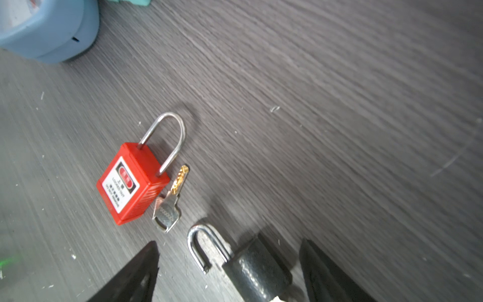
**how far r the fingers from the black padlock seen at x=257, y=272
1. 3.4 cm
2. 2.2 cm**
2

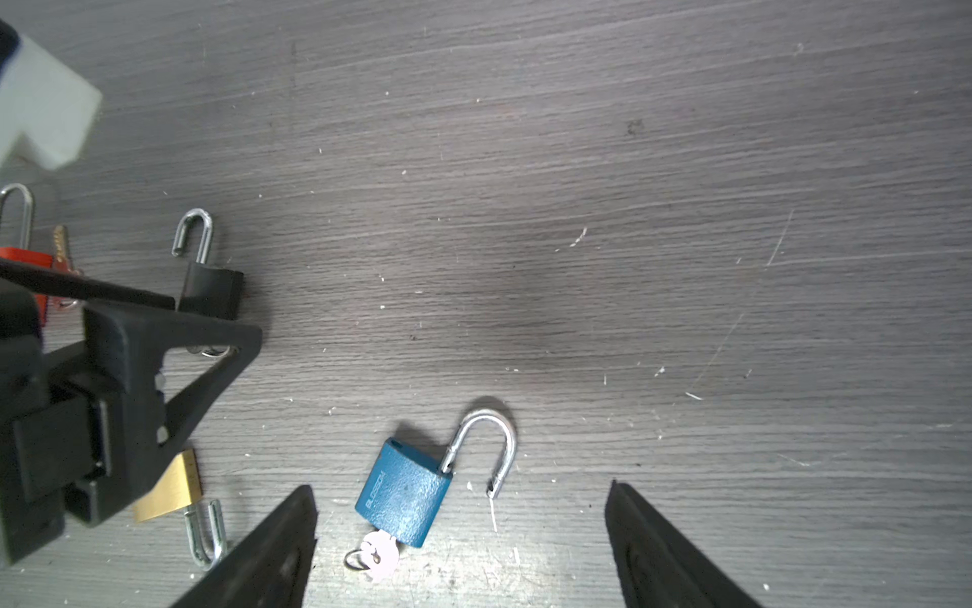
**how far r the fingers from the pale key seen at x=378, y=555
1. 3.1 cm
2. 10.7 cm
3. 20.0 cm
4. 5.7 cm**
2

